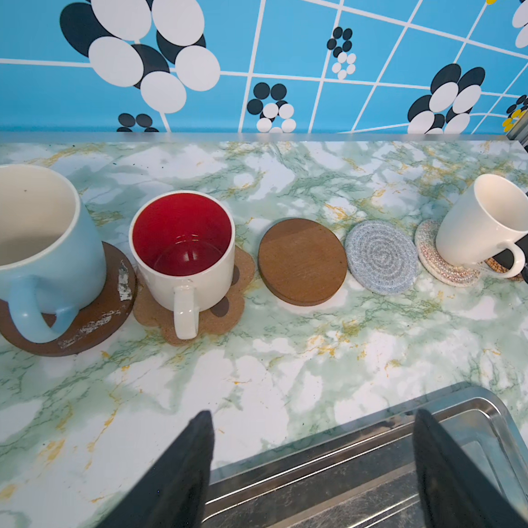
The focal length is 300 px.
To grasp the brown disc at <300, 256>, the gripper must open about 10.9 centimeters.
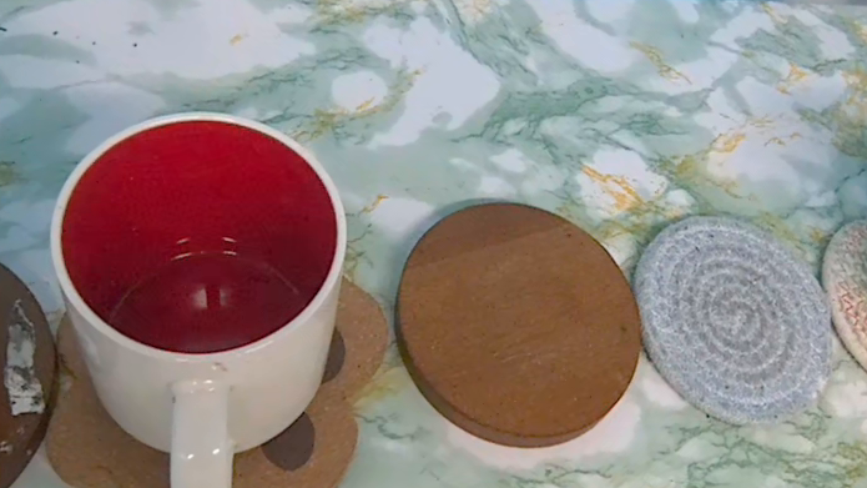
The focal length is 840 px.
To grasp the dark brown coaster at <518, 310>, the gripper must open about 10.9 centimeters.
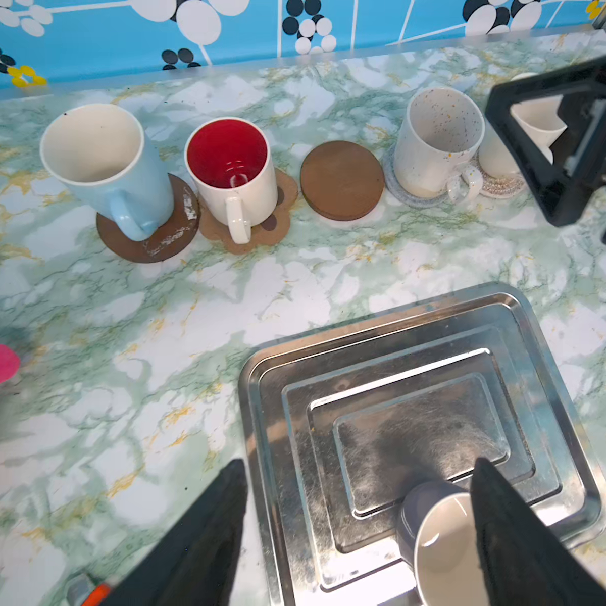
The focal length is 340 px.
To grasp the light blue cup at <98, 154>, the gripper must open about 8.3 centimeters.
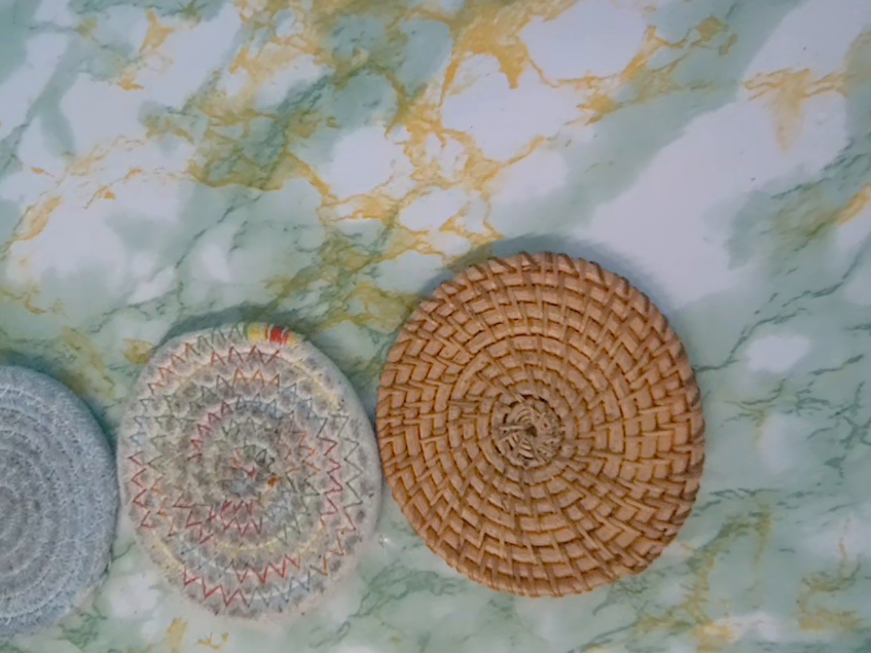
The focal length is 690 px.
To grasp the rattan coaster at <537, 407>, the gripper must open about 10.2 centimeters.
